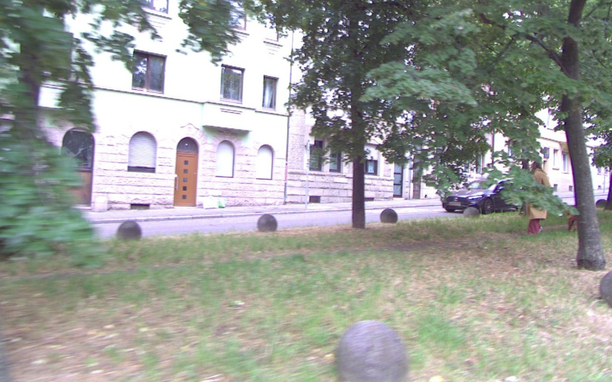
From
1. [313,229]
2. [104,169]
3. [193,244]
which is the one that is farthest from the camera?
[104,169]

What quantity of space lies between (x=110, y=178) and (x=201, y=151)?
402 centimetres

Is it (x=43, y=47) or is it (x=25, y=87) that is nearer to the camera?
(x=43, y=47)

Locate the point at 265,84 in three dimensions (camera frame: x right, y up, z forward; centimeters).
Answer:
(-201, 506, 2120)

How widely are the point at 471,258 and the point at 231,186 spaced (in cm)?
1393

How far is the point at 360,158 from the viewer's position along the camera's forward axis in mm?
9054

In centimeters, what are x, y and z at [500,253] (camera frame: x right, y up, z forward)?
(321, -98, 768)

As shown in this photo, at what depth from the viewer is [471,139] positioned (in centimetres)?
1127

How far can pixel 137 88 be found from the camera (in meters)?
17.2

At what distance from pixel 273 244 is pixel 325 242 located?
0.91 metres

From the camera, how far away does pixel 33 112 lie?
2501 millimetres

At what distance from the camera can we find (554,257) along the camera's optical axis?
24.6 ft

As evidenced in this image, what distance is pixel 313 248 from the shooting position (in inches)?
296

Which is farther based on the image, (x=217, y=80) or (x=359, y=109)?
(x=217, y=80)

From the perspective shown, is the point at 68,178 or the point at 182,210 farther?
the point at 182,210

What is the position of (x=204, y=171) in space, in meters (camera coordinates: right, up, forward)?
(-4.48, 0.82, 18.86)

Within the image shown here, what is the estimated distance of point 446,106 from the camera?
5567 mm

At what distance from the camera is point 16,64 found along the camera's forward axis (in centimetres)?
263

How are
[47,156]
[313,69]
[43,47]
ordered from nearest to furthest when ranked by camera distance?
[43,47], [47,156], [313,69]

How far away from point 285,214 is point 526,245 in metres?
9.82

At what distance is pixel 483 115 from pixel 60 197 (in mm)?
6042

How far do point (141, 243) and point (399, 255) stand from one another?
4.37m

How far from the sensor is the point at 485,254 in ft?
24.8
